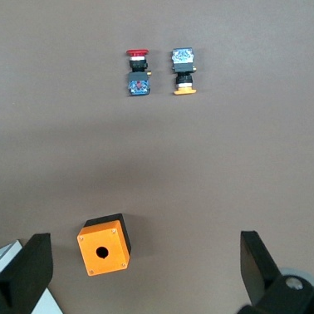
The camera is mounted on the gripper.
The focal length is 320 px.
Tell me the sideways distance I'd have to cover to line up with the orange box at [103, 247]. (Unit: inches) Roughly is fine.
Roughly 4 inches left.
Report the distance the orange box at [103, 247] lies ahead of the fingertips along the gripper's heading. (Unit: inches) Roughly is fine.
The orange box at [103, 247]: 15 inches.
